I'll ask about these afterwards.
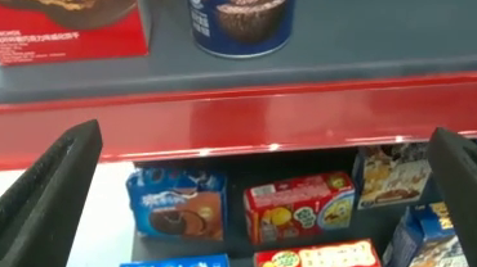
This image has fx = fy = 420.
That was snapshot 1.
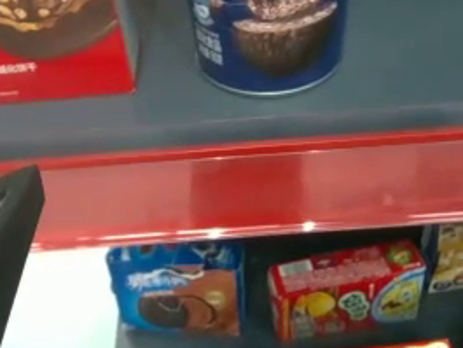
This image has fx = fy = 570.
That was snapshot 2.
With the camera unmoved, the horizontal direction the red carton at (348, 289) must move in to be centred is left.
